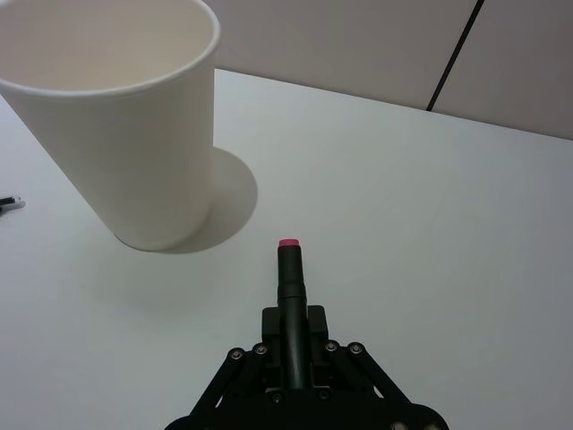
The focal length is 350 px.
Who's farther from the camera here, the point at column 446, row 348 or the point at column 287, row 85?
point at column 287, row 85

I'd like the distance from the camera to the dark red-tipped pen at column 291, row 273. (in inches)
6.6

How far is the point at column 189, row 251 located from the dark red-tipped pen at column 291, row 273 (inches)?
3.0

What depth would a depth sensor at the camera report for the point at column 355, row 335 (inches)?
7.7

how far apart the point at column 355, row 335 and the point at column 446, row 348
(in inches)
2.0

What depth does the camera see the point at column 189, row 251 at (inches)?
8.4

